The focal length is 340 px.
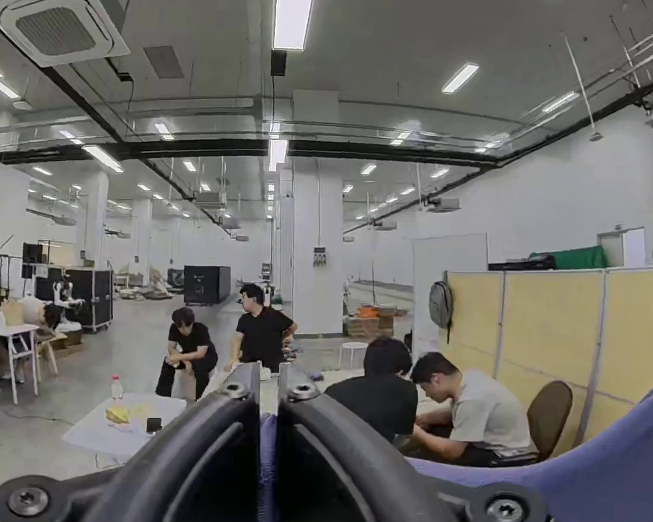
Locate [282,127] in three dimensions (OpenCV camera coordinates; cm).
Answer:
(-86.9, -274.8, 652.4)

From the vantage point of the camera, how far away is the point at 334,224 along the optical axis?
671.8cm

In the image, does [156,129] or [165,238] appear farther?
[165,238]

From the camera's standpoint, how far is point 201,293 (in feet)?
24.045

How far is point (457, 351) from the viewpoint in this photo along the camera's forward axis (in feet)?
10.015

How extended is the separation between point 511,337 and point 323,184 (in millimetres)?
5103

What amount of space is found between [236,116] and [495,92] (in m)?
5.818

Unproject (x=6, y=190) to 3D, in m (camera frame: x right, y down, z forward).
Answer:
(-5.414, -1.049, 3.862)

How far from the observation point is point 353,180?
796.9cm

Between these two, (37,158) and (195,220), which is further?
(195,220)

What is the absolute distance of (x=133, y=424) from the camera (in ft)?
4.022

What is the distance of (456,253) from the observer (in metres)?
3.463

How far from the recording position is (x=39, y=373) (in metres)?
2.913

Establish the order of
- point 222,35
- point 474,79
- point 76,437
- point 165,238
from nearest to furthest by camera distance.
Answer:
point 76,437
point 222,35
point 474,79
point 165,238

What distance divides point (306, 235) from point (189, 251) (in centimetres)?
285.3

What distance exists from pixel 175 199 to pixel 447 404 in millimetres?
7255

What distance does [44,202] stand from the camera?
217.93 inches

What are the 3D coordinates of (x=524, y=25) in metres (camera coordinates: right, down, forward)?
(3.597, -3.810, 4.232)

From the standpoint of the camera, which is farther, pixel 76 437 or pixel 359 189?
pixel 359 189

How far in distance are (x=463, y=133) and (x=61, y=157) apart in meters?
9.084

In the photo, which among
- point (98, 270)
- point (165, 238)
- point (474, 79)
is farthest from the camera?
point (165, 238)

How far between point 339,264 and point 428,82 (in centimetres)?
427.8

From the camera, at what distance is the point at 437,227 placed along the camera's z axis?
8629mm
